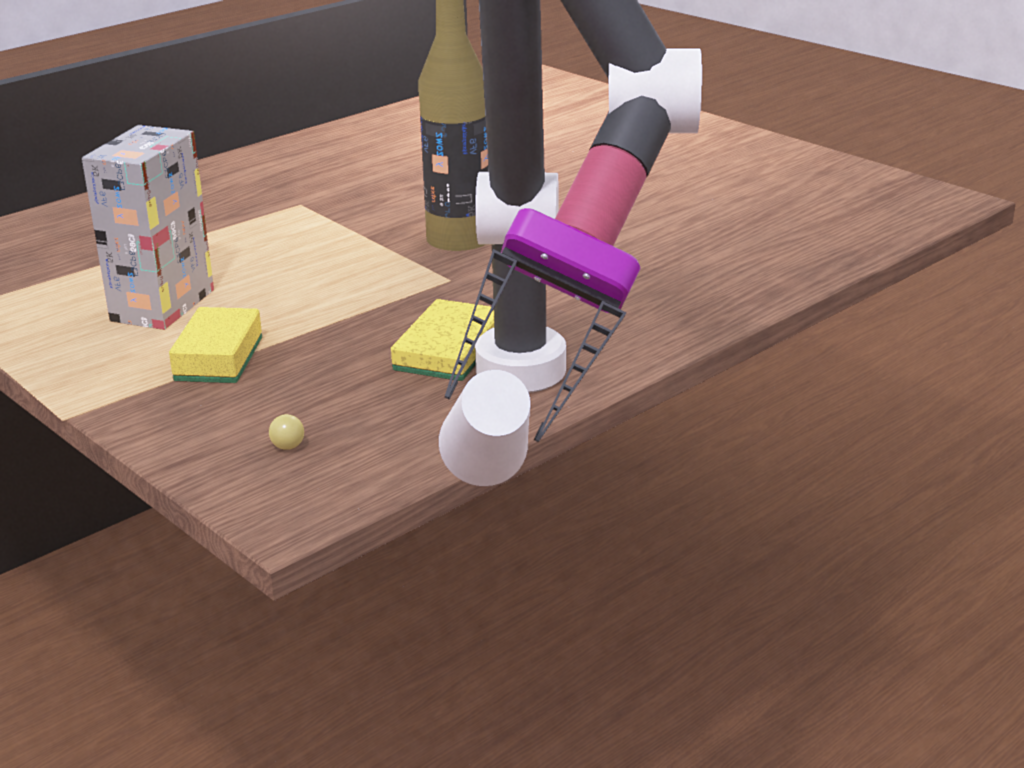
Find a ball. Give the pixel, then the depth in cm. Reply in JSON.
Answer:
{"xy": [286, 432], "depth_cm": 127.1}

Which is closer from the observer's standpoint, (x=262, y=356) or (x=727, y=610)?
(x=262, y=356)

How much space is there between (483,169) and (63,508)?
3.127 ft

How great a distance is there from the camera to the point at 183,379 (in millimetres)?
1399

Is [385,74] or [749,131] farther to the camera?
[385,74]

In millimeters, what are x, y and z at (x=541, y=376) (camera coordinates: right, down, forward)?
(27, -7, 1362)

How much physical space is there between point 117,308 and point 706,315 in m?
0.604

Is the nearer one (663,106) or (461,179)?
(663,106)

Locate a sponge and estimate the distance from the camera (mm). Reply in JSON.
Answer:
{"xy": [439, 340], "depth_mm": 1412}

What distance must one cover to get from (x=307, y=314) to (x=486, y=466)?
1.702ft

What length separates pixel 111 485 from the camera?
2.244 m

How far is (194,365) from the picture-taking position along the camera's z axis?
1.391 metres

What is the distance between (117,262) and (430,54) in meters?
0.401

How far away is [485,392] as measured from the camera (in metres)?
1.013

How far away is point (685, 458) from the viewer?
2410mm

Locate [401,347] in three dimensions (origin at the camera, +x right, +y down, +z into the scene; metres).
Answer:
(-0.105, -0.035, 1.401)

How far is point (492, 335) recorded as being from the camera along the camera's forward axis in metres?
1.399

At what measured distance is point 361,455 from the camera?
1279 millimetres

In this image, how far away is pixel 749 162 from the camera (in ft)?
6.212
